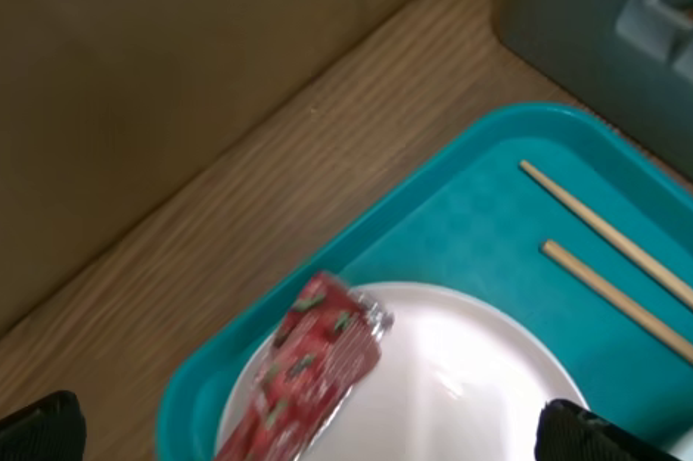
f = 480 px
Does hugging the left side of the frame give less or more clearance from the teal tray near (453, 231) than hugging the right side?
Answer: More.
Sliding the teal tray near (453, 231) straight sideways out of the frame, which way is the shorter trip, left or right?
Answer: Right.
